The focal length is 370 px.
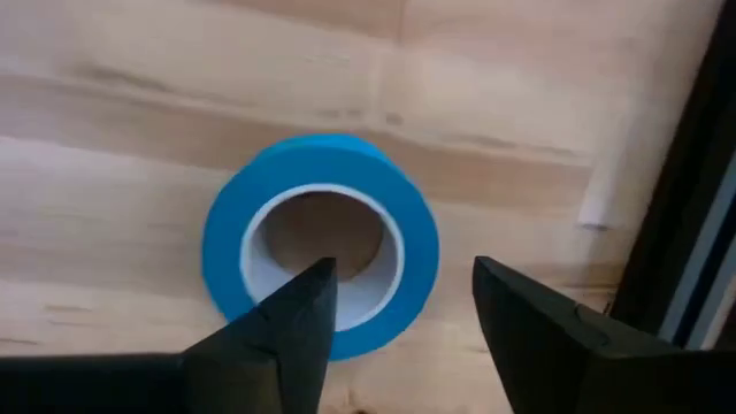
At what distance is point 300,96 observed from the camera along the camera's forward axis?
10.8 centimetres

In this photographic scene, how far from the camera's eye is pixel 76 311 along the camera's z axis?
0.375 ft

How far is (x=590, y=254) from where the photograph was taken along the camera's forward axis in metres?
0.137

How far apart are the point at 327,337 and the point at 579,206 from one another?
0.323 ft

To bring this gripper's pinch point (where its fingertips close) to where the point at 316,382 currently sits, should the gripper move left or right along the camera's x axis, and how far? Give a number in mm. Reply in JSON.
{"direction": "left", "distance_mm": 23}

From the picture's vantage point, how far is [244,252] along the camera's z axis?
0.092 m

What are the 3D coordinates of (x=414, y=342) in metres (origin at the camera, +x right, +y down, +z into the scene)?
(0.015, 0.050, 0.137)

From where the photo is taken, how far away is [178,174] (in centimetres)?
10.8

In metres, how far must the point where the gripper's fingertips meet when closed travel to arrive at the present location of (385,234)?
0.013

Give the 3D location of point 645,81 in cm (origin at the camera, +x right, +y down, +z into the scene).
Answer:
(9.0, -4.2, 12.2)

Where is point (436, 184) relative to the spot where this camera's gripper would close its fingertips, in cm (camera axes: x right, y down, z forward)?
(1.0, -2.6, 1.3)

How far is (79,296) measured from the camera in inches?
4.46

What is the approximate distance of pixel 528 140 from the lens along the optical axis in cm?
12.2

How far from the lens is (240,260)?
9.3 cm

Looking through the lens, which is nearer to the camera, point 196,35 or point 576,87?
point 196,35

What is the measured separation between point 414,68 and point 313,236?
2.35 inches

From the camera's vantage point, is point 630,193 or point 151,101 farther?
point 630,193

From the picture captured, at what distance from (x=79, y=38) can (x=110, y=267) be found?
2.54 inches

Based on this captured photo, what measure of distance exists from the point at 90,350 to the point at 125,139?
0.070 meters

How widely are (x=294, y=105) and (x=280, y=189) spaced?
0.033 metres

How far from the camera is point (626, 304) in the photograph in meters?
0.146

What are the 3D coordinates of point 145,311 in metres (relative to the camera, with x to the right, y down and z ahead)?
(-0.073, 0.033, 0.118)

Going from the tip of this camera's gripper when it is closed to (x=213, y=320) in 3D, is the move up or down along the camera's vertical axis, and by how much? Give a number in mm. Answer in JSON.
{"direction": "down", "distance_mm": 19}

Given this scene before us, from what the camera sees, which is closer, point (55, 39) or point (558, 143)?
point (55, 39)
